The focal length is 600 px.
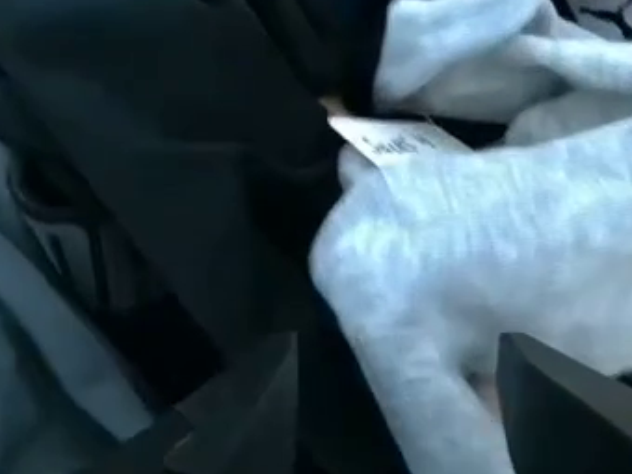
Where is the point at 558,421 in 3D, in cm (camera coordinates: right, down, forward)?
(3.3, 2.5, 7.8)

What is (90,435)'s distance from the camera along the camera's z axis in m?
0.122

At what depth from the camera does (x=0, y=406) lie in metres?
0.115

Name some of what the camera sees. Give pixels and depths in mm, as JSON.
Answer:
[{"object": "grey garment", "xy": [547, 210], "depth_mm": 116}]

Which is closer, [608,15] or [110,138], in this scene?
[110,138]

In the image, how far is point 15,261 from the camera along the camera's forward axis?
126 millimetres

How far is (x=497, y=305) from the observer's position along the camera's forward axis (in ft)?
0.381

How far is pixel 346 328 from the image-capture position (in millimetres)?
116

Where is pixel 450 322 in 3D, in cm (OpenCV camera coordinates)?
(2.6, 1.7, 11.5)

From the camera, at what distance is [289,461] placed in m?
0.099

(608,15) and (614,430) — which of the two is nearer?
(614,430)

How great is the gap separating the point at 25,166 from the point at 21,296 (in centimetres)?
3.1

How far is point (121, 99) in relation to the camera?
0.129m

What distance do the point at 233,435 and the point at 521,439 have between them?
4.9cm

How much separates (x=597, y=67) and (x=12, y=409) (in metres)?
0.145

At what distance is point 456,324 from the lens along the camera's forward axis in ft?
0.379

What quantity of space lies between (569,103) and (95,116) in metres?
0.110
